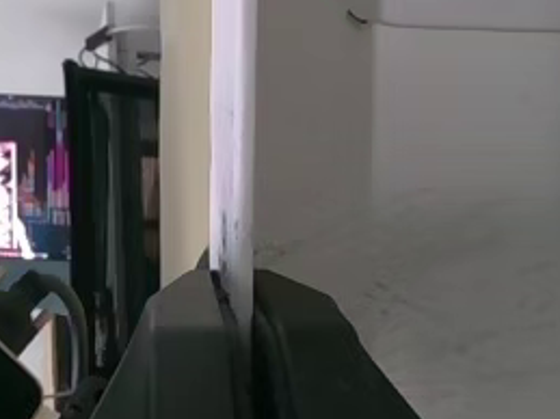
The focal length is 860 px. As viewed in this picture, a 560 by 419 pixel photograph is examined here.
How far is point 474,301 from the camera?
0.12 m

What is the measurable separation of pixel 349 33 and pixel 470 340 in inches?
1.71

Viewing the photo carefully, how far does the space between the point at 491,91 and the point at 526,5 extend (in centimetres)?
1.2

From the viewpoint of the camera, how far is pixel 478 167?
0.383 feet

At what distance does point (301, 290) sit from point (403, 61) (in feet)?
0.14

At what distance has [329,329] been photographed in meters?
0.08

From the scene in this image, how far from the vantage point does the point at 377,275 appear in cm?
11.5

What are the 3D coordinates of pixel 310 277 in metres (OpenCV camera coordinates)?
(0.004, 0.009, 0.113)

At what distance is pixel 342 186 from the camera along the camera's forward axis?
113 mm

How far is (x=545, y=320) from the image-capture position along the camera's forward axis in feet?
0.39

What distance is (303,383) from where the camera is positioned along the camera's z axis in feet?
0.23

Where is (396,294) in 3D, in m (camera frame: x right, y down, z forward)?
(0.015, 0.011, 0.115)

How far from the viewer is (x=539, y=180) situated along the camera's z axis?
0.12 meters

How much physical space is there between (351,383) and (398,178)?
47 millimetres

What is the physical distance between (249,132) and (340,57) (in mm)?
33

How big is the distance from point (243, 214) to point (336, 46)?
0.123ft

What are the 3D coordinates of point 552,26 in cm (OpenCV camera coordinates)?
(3.5, -2.4, 11.9)

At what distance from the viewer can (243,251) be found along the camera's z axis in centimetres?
8.5
